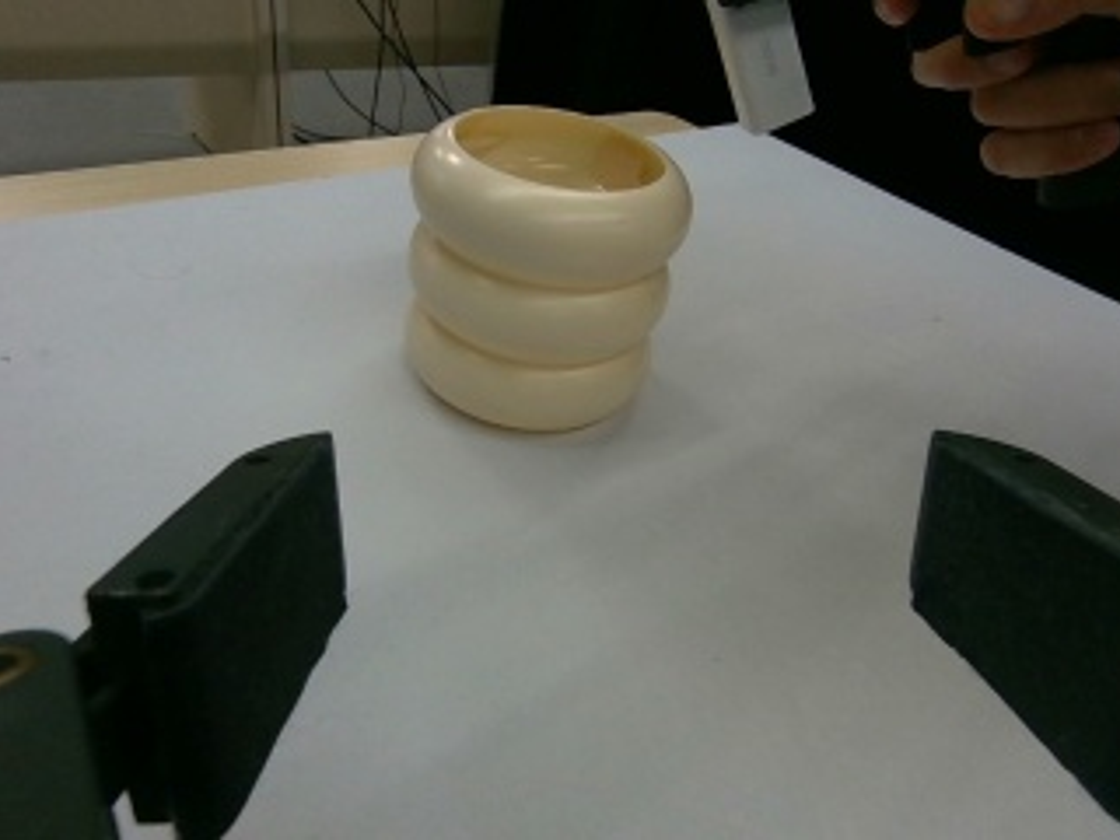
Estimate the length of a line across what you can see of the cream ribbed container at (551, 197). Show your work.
Actual size ≈ 13.1 cm
Edge pixels: (542, 429), (556, 111)
Size in the image = √((556 - 542)² + (429 - 111)²) = 318 px
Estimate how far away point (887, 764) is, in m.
0.223
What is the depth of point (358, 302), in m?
0.359
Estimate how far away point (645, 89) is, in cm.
110.6
